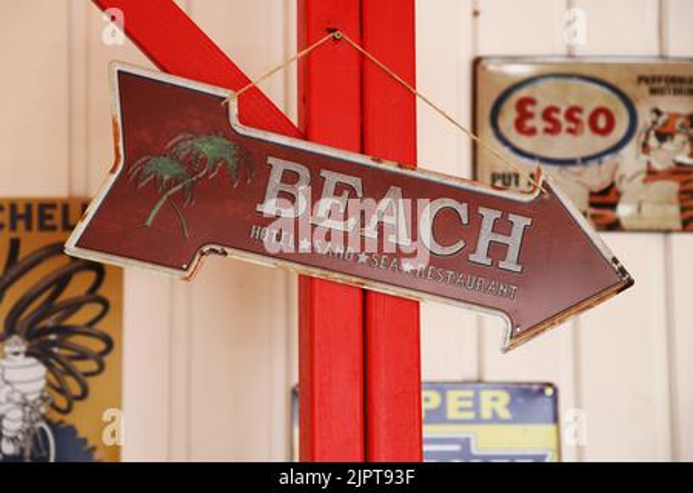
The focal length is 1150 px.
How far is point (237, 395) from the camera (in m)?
1.174
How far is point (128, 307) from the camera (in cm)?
117.1
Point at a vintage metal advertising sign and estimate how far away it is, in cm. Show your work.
Position in the image: (330, 214)
Edges: (117, 164), (630, 279)
Size in the image = √((630 − 117)² + (279 − 164)²) = 526 px
Actual size ≈ 41.0 cm
Depth = focal length × actual size / size in the image = 1150 × 41.0 / 526 = 89.6 cm
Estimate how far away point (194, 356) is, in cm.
117.3
